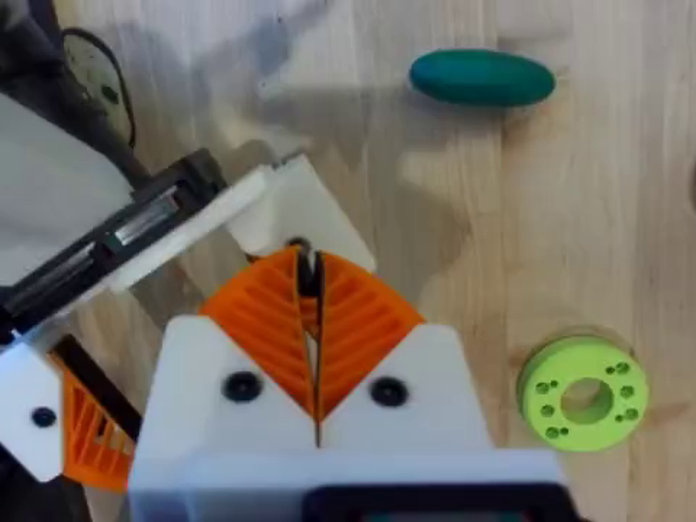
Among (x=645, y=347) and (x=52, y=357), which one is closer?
(x=52, y=357)

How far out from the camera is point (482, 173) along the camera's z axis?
0.38 metres

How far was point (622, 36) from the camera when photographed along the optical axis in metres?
0.35

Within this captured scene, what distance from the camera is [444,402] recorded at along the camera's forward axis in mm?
137

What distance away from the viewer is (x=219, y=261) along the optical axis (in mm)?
389

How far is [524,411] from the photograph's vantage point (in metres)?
0.41

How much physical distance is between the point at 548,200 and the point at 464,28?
13.1 centimetres

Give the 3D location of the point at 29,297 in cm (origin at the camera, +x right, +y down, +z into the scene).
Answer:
(-11.8, 1.4, 18.9)

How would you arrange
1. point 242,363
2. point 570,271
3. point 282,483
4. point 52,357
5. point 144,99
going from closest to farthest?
1. point 282,483
2. point 242,363
3. point 52,357
4. point 144,99
5. point 570,271

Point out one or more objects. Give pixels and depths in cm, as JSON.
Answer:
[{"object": "green vegetable", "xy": [483, 76], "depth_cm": 32.9}]

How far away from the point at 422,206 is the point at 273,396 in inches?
10.52

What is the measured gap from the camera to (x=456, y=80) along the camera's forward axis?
332mm

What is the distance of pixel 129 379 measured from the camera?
413 millimetres

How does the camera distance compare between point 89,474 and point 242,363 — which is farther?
point 89,474

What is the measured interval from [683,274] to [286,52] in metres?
0.32

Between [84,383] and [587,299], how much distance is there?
34.1cm

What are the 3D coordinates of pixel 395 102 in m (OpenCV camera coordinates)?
(0.031, -0.108, 0.361)

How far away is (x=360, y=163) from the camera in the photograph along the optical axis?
1.219 feet
